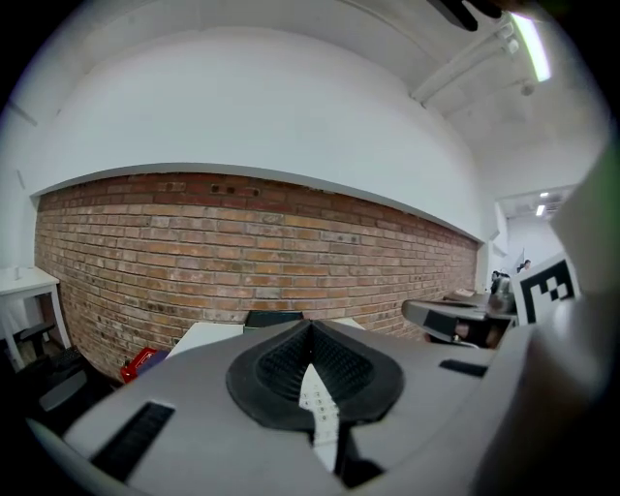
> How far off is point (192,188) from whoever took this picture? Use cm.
Roughly 55.4 centimetres
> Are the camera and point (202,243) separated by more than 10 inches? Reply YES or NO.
YES
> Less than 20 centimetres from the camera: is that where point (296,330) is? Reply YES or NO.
YES
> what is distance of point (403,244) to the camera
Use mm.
Roughly 927 millimetres
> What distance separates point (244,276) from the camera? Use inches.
Roughly 24.6 inches
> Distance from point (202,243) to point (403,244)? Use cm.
Roughly 119.2 centimetres
